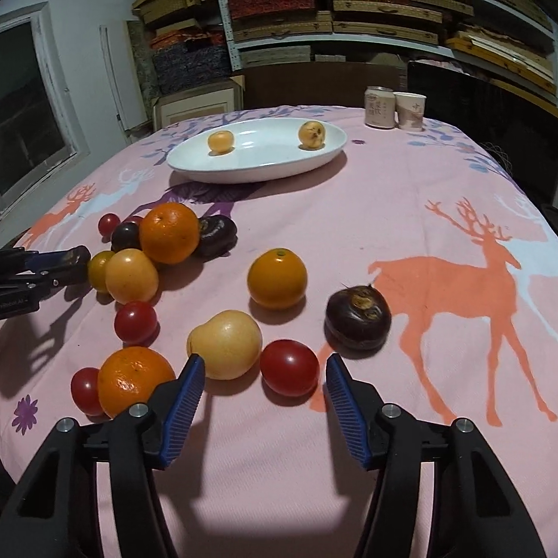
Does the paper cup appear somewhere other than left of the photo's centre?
Yes
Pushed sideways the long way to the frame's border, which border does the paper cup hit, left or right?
Left
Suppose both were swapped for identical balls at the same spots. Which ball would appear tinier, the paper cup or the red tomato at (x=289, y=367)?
The paper cup
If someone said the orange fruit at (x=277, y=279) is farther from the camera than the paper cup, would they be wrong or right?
Wrong
